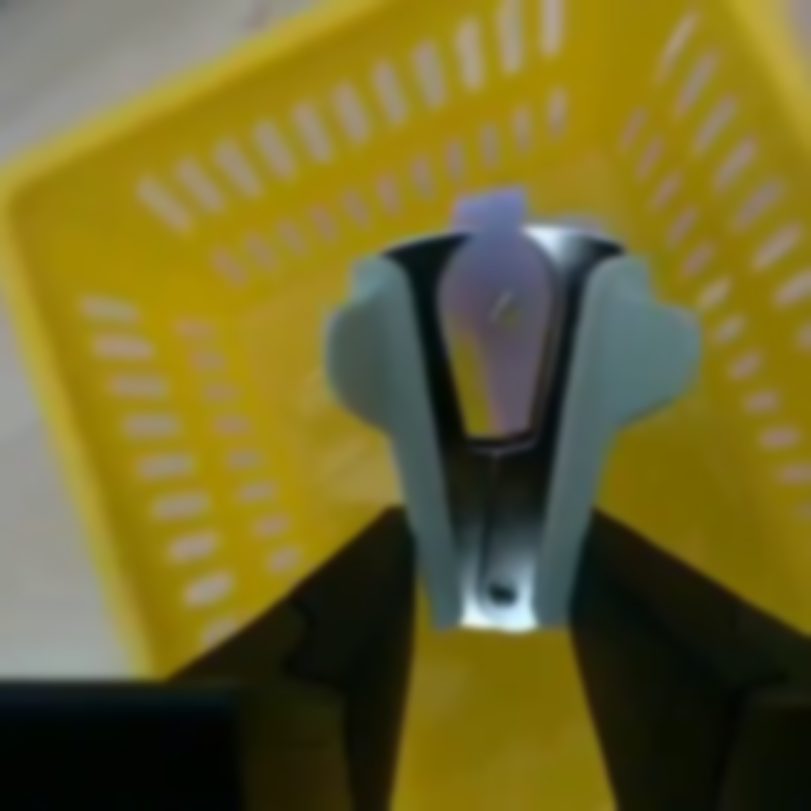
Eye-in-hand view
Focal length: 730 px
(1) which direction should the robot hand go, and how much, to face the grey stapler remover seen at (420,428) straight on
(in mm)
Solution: left by 10 mm / up by 22 mm
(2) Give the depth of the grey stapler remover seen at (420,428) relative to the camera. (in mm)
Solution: approx. 91 mm
